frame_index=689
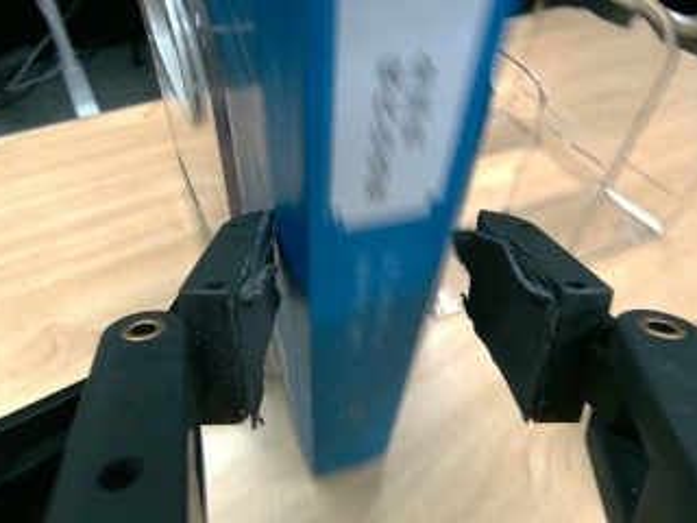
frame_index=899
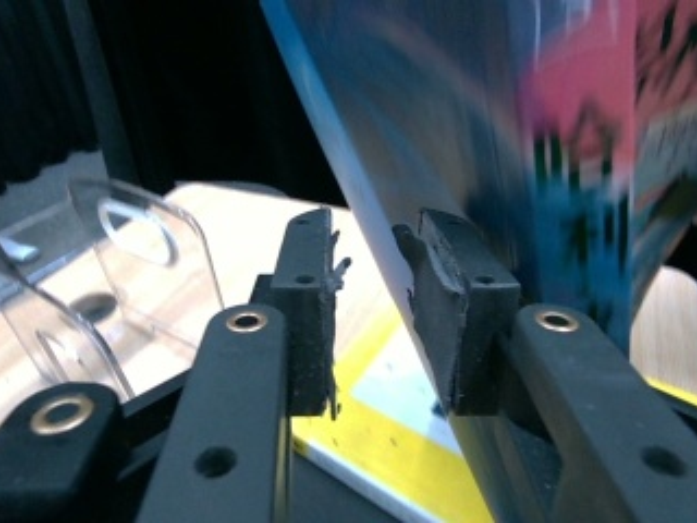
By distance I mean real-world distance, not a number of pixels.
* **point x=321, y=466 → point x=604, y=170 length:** 222 millimeters
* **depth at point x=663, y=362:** 364 millimeters
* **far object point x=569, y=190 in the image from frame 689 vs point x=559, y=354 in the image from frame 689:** point x=569, y=190 in the image from frame 689
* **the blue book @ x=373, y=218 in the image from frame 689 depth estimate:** 89 millimeters
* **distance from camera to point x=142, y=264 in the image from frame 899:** 348 millimeters
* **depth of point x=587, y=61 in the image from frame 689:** 278 millimeters
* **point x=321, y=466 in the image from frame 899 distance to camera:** 262 millimeters
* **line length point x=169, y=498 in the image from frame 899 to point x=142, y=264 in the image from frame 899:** 332 millimeters
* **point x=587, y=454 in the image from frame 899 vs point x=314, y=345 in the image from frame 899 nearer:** point x=587, y=454 in the image from frame 899
